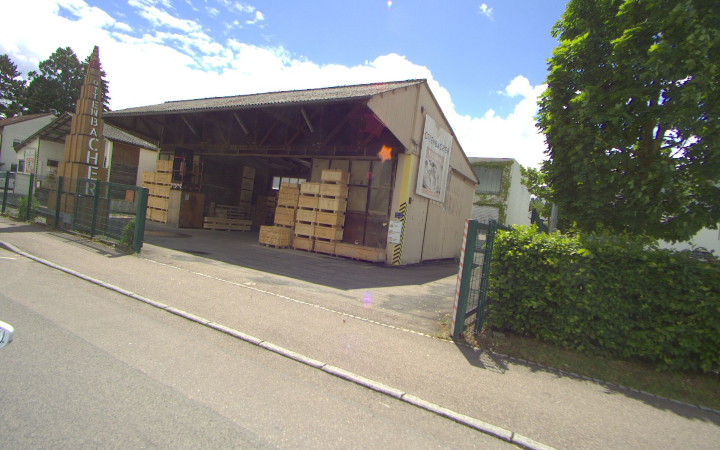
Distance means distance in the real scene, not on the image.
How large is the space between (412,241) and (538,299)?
10.4 metres

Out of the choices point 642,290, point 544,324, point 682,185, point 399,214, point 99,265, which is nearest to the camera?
point 642,290

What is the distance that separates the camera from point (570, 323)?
210 inches

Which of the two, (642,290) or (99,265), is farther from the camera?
(99,265)

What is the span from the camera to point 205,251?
12.5 m

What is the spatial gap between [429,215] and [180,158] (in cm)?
1396

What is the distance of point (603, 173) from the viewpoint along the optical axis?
6.48m

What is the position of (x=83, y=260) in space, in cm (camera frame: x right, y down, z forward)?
(-636, 56, 845)

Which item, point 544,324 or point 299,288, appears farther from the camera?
point 299,288

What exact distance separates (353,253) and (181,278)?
27.0 feet

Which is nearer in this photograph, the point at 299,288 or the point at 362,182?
the point at 299,288

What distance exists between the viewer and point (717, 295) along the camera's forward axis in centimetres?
457

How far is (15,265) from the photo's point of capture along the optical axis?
24.1ft

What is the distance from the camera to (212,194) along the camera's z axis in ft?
90.7

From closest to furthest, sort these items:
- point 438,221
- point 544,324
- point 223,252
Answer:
point 544,324 < point 223,252 < point 438,221

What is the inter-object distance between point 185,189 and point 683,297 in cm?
2097

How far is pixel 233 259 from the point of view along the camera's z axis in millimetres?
11315

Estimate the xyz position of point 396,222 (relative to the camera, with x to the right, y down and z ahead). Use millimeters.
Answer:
(1403, -502, 15009)

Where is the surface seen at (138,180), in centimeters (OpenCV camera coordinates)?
(-1635, -382, 2715)

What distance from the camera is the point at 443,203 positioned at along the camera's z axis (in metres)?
18.2

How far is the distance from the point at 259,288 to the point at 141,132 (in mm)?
20324

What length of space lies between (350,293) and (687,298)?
220 inches

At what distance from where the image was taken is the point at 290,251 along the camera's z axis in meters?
15.6
